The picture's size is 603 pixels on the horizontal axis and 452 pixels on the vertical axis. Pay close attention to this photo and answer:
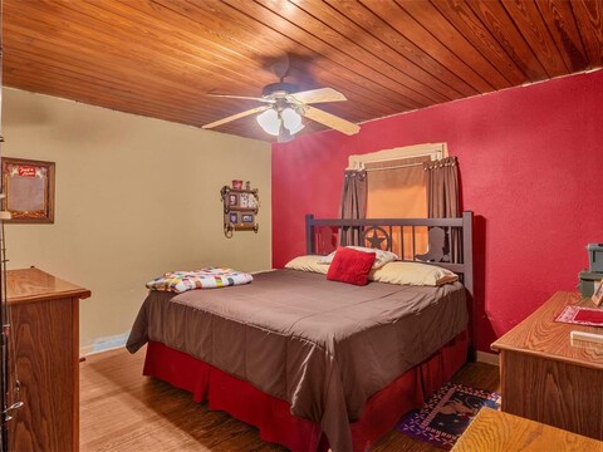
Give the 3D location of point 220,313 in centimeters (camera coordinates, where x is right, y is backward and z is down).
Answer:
(-48, -225, 52)

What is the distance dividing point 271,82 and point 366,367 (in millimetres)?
2133

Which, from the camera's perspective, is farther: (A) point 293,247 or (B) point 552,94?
(A) point 293,247

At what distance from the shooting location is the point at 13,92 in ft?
9.90

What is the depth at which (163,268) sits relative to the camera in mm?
3967

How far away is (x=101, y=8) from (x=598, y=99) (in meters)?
3.15

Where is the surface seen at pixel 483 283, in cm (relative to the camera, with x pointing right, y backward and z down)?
(154, -315, 48)

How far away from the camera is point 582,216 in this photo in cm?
265

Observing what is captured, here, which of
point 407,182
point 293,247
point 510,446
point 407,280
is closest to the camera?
point 510,446

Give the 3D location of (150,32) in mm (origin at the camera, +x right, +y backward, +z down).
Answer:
(-843, -2130, -1085)

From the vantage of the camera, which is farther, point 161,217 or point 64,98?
point 161,217

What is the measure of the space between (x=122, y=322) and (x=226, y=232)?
1437mm

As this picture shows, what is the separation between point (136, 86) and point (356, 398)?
8.94 ft

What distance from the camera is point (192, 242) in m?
4.18

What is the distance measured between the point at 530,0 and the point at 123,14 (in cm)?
203

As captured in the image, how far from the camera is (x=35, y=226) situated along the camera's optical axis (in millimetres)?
3145

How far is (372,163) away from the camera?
12.8ft

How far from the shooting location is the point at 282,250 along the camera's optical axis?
15.9 feet

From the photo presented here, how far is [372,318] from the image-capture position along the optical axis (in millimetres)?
2008

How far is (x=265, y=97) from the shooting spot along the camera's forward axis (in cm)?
244

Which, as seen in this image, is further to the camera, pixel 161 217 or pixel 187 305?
pixel 161 217

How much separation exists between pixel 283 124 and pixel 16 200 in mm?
2221

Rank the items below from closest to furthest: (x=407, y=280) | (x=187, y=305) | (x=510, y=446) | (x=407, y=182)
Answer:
(x=510, y=446)
(x=187, y=305)
(x=407, y=280)
(x=407, y=182)
